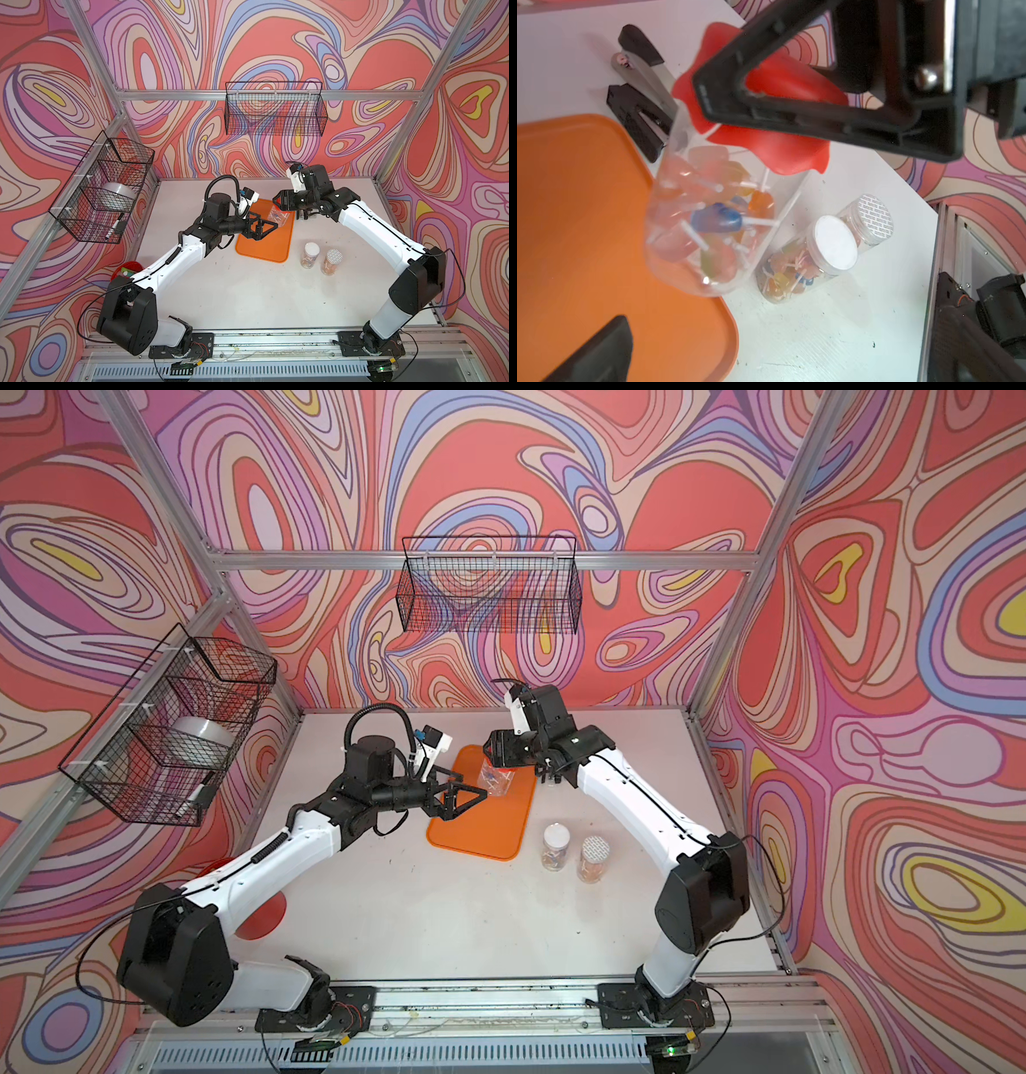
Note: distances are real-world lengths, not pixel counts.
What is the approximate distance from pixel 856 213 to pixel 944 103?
0.862 feet

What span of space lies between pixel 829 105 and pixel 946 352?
0.261ft

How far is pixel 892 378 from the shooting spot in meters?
0.396

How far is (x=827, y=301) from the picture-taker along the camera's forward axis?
40.1 centimetres

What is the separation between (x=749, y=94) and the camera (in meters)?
0.096

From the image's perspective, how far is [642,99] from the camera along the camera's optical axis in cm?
37.5

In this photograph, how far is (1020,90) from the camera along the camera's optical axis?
8.3 centimetres

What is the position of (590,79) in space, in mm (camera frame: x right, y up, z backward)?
(-244, 142, -383)

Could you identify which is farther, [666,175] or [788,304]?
[788,304]

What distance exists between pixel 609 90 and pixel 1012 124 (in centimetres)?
40.8

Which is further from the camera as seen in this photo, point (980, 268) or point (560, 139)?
point (980, 268)

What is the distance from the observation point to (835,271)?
0.934 feet

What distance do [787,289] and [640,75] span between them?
337mm

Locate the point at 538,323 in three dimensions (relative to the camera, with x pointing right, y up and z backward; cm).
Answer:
(-18.9, -10.0, -24.6)

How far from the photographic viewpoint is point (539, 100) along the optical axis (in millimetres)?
336

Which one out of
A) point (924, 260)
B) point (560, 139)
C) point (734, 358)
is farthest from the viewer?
point (924, 260)

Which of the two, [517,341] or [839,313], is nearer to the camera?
[517,341]

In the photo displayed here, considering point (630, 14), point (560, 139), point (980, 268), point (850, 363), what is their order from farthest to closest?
point (980, 268) > point (630, 14) > point (850, 363) > point (560, 139)

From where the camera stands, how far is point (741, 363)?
31.4cm

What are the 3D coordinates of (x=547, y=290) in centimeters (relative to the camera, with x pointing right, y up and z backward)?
(-19.3, -7.9, -25.9)

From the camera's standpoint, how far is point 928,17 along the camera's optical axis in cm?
7.4

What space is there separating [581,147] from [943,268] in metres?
0.622

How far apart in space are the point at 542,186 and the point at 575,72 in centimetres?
16.8
